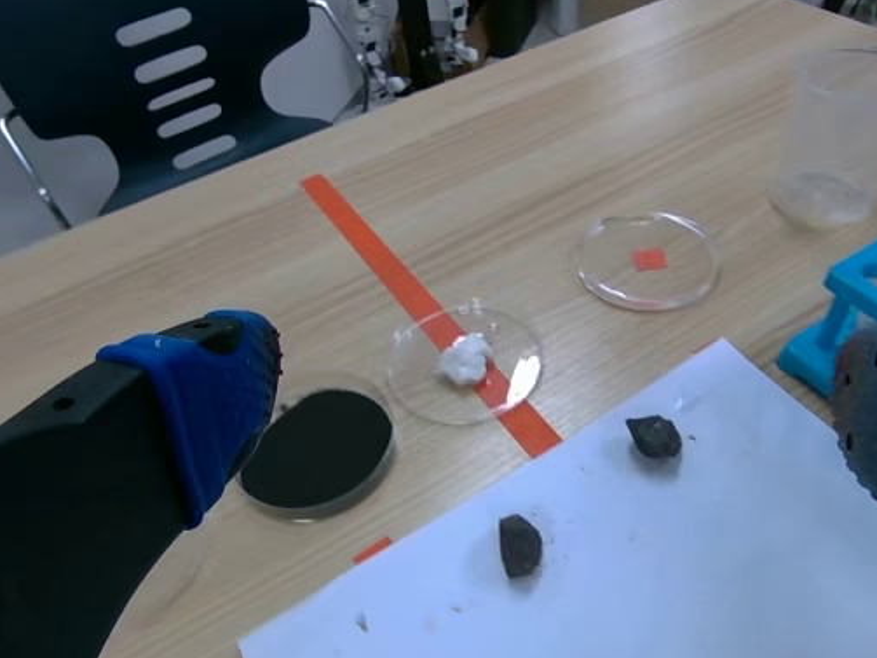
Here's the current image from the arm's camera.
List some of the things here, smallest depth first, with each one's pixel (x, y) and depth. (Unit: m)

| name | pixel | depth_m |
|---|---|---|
| black stone | [520, 541] | 0.306 |
| black stone | [658, 437] | 0.339 |
| petri dish with black powder | [328, 445] | 0.369 |
| white cotton ball | [466, 362] | 0.389 |
| clear glass petri dish | [518, 358] | 0.405 |
| clear glass petri dish | [649, 260] | 0.452 |
| cardboard box | [476, 35] | 2.373 |

